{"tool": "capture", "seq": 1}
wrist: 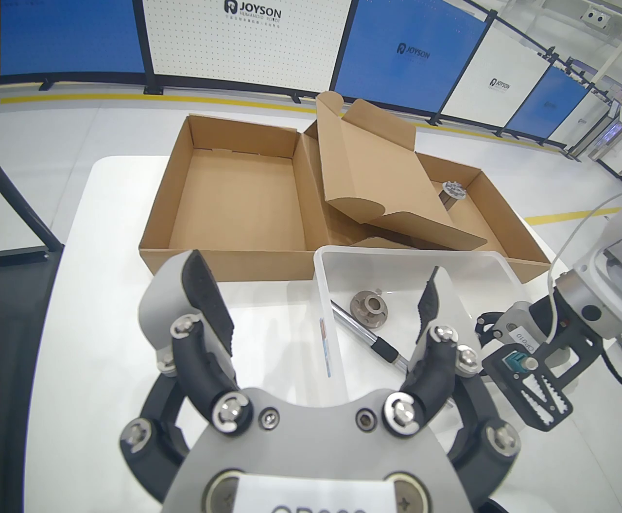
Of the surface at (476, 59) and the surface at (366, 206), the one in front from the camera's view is the surface at (366, 206).
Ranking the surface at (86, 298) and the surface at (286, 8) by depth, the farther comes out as the surface at (286, 8).
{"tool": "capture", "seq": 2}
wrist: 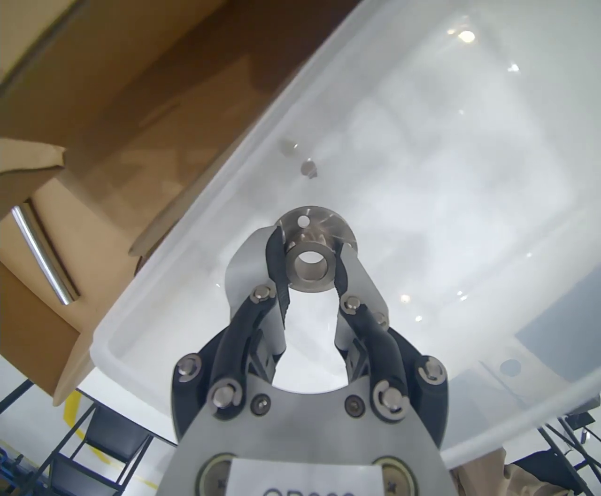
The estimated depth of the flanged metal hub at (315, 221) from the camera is 5.3 in.
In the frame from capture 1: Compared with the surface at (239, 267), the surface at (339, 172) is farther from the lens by 1.9 in.
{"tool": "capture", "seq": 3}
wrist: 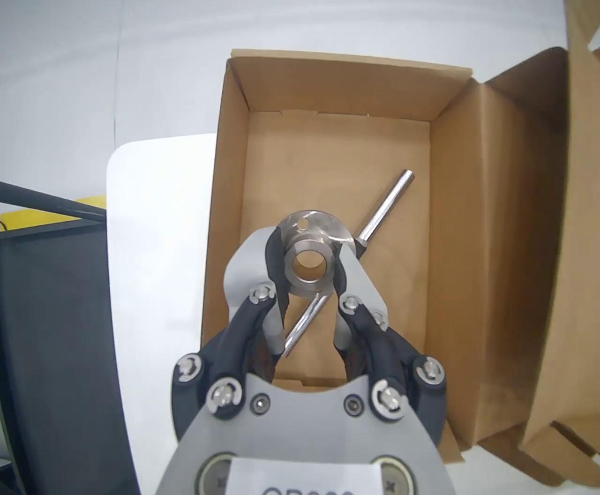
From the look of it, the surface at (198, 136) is 9.7 in from the camera.
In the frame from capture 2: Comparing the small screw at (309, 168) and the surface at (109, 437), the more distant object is the surface at (109, 437).
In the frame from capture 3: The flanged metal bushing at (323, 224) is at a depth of 5.2 in.
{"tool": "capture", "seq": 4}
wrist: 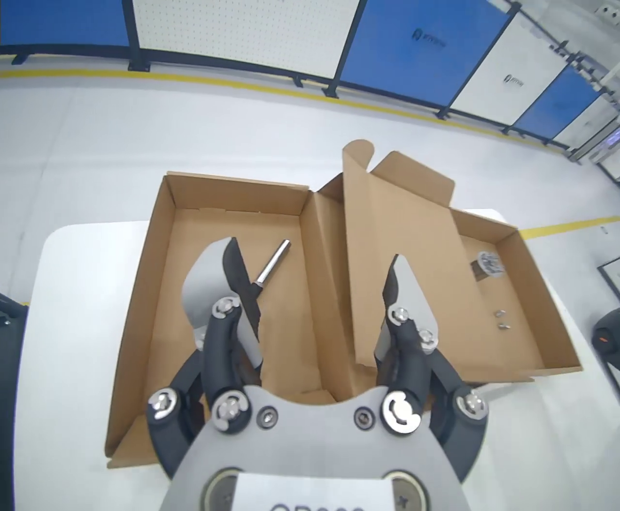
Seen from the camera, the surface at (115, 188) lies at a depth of 40.9 in.
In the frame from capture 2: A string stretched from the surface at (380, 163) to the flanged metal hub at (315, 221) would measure 3.4 in.
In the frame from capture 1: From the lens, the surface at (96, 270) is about 12.2 in away.
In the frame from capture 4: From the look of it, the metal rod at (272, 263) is 14.1 in from the camera.
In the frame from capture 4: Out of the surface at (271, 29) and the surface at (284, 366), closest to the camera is the surface at (284, 366).
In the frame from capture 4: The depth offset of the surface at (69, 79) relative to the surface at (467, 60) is -23.5 in.
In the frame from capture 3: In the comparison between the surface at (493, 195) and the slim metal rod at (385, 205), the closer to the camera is the surface at (493, 195).
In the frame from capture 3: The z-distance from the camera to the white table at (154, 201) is 9.8 in.
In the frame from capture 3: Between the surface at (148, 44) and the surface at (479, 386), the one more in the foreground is the surface at (479, 386).
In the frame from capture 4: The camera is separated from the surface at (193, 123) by 54.3 in.
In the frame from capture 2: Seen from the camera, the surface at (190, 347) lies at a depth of 10.2 in.
